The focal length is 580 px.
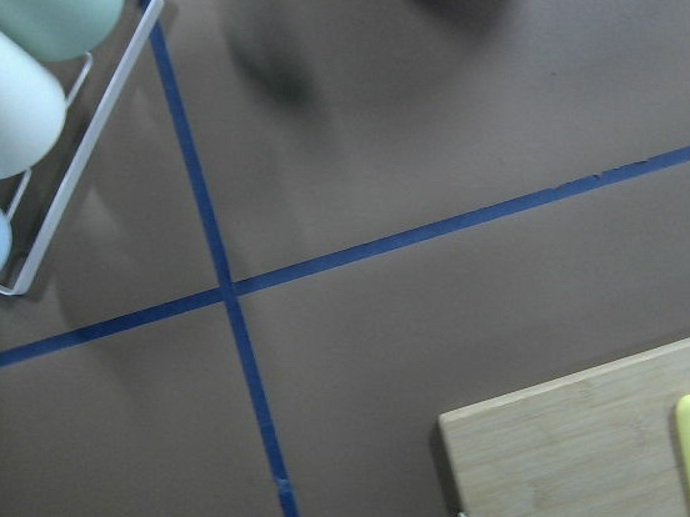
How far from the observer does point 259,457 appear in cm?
39.3

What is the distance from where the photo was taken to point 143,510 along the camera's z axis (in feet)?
1.285

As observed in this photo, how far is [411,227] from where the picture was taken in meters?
0.400

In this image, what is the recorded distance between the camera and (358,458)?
0.392m

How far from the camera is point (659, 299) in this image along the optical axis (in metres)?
0.394

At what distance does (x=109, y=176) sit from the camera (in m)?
0.404

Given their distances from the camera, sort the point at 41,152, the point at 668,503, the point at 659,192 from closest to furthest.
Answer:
the point at 41,152 → the point at 668,503 → the point at 659,192

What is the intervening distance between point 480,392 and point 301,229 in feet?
0.541

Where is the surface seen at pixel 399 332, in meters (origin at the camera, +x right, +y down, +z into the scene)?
(0.037, 0.051, 0.396)

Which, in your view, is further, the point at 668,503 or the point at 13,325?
the point at 13,325

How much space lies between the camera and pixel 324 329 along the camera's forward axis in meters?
0.397

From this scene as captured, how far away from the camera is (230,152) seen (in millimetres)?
404

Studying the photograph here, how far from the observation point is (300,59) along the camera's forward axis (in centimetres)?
40.6

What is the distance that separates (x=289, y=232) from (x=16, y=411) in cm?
21.8

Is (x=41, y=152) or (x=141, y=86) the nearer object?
(x=41, y=152)

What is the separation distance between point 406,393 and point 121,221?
227 millimetres

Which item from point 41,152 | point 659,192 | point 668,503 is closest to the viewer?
point 41,152

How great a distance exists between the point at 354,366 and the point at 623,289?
0.192 metres

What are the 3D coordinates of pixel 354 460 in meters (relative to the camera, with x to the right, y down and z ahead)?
(0.006, 0.136, 0.392)

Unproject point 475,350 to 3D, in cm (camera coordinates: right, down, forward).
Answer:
(8.9, 6.3, 39.4)

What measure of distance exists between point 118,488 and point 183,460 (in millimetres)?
47

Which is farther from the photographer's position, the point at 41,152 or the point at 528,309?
the point at 528,309

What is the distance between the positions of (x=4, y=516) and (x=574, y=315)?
0.406 metres
